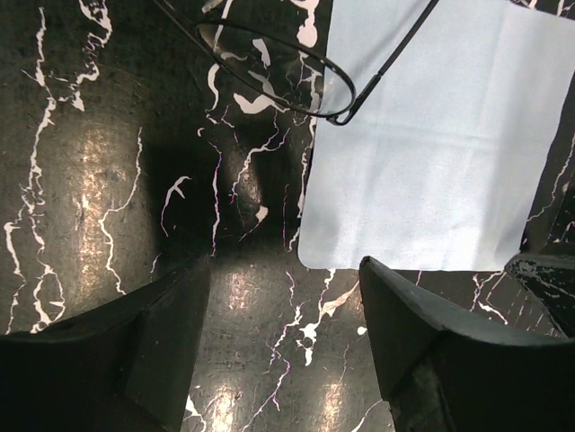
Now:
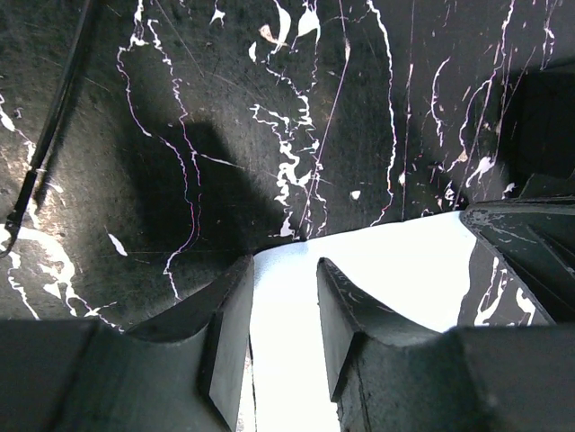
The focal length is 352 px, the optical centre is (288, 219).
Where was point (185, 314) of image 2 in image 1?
on the gripper
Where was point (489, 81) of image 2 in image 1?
out of view
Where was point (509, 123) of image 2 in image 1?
out of view
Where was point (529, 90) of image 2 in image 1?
out of view
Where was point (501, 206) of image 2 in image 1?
moved
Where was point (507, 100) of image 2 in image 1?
out of view
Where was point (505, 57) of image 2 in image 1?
out of view
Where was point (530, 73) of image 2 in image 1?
out of view
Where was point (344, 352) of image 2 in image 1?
on the gripper
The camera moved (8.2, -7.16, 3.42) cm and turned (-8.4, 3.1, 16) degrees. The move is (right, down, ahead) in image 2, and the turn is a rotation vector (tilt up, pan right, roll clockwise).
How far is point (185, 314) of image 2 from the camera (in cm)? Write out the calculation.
Same point in image 1: it moves with the camera, so can't triangulate
Depth by eye ≈ 8.4 cm
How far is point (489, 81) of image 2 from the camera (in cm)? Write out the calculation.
Same point in image 1: out of view, so can't triangulate
Depth by eye ≈ 17.3 cm
